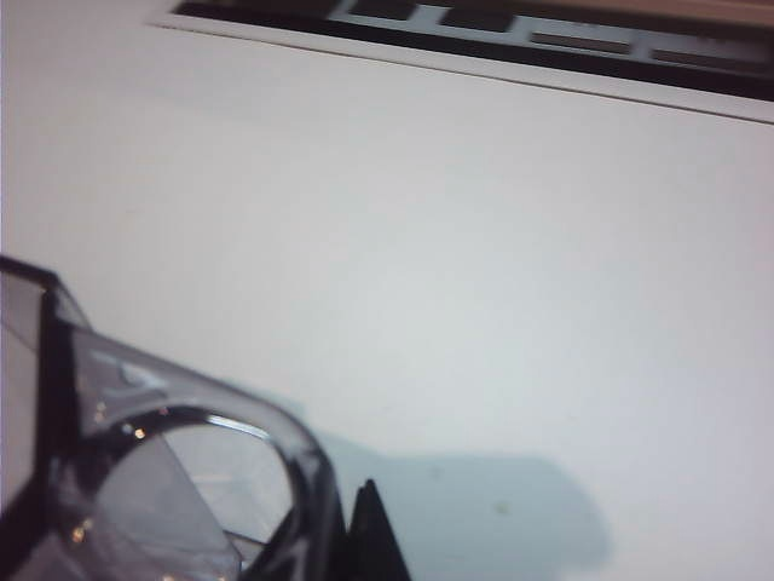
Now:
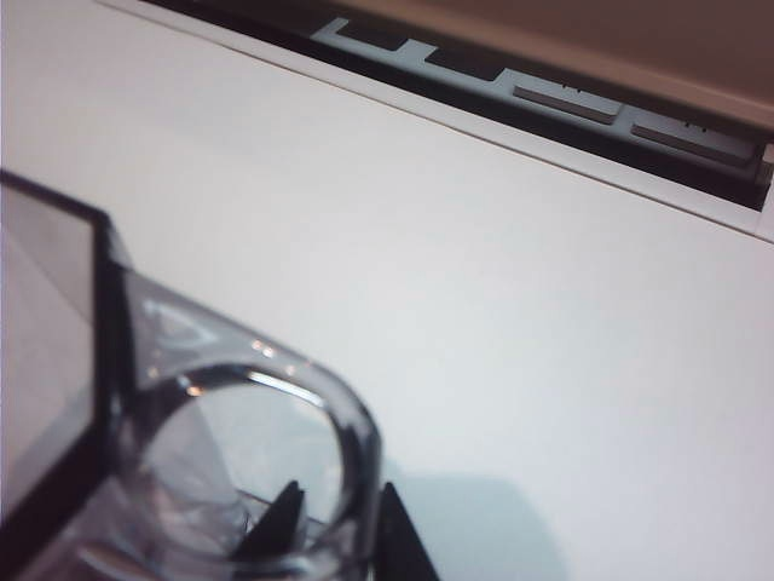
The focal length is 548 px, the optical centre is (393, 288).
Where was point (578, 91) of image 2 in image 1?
[593, 26]
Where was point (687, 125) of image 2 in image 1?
[703, 41]
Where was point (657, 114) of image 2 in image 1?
[672, 36]
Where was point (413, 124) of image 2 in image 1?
[444, 85]
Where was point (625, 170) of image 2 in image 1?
[655, 93]
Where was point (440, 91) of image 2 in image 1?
[462, 49]
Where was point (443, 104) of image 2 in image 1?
[468, 62]
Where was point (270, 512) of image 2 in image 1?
on the gripper
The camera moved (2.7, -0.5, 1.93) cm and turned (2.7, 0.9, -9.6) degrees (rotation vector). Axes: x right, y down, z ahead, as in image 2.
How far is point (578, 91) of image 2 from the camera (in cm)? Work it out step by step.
Match in image 1: (593, 26)
Lens distortion: small
Without the rotation = (593, 26) rotated by (-2.7, -0.9, 9.6) degrees = (617, 93)
Shift in x = 617 − 578 = 39 px
Pixels from centre = 617 − 393 = 224 px
Depth = (focal length × move right − pixels from centre × move ahead) ÷ shift = (548 × 2.7 − 224 × 1.93) ÷ 39 = (1479.6 − 432.32) ÷ 39 = 1047.28 ÷ 39 = 26.9 cm
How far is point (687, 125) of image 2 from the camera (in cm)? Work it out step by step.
Match in image 1: (703, 41)
Lens distortion: small
Without the rotation = (703, 41) rotated by (-2.7, -0.9, 9.6) degrees = (720, 126)
Shift in x = 720 − 687 = 33 px
Pixels from centre = 720 − 393 = 327 px
Depth = (focal length × move right − pixels from centre × move ahead) ÷ shift = (548 × 2.7 − 327 × 1.93) ÷ 33 = (1479.6 − 631.11) ÷ 33 = 848.49 ÷ 33 = 25.7 cm
